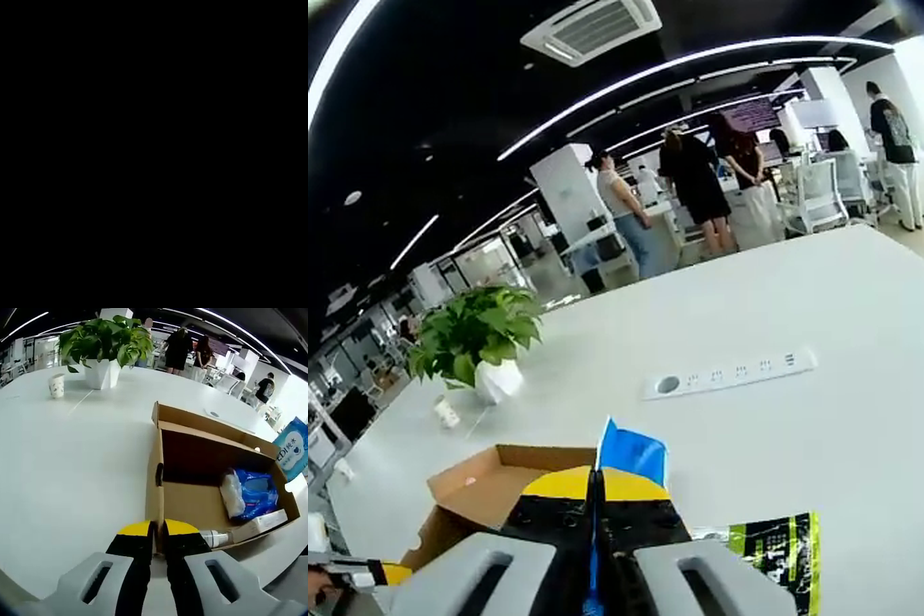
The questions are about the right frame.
(1) What distance separates the spot at pixel (x=540, y=177) from the camera, in feet? Reply in plain English.
Solution: It's 17.1 feet away.
(2) In this picture, how far from the camera is the blue soft pack seen at (x=631, y=456), in feet? Reply in plain English.
Solution: It's about 0.4 feet away.
(3) Measure how far the blue soft pack seen at (x=631, y=456) and the spot at pixel (x=572, y=148) are from each other. Report lengths in feet. Reply in plain English.
Solution: Somewhere around 19.1 feet.
